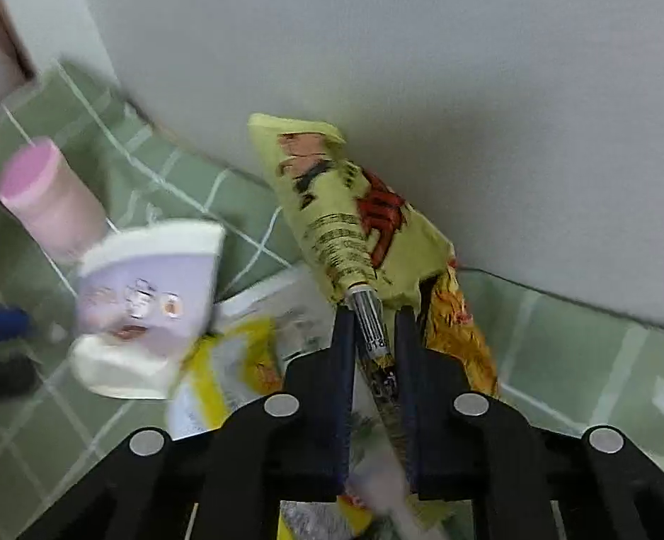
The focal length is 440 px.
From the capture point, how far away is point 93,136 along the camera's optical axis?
0.273 m

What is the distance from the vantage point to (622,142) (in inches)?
3.81

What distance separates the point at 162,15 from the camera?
0.616 feet

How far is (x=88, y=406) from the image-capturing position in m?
0.207

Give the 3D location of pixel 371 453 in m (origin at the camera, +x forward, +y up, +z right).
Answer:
(0.147, -0.066, 0.013)

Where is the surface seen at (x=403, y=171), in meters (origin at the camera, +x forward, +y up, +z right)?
(0.169, 0.039, 0.028)

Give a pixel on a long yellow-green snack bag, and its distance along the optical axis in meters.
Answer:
(344, 218), 0.136 meters

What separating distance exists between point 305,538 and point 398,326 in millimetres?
88

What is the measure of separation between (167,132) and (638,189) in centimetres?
29.3

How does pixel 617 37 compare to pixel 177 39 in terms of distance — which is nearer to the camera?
pixel 617 37

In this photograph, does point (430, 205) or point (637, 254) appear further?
point (430, 205)

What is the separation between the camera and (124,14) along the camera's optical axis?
209 millimetres

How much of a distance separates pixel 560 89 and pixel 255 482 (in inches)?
4.52

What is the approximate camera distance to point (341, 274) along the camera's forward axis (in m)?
0.130

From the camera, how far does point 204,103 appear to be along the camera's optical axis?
22.8 cm

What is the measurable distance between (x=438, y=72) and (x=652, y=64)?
2.56 inches

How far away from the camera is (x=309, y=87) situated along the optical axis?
164 mm

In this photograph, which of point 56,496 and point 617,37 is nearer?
point 617,37
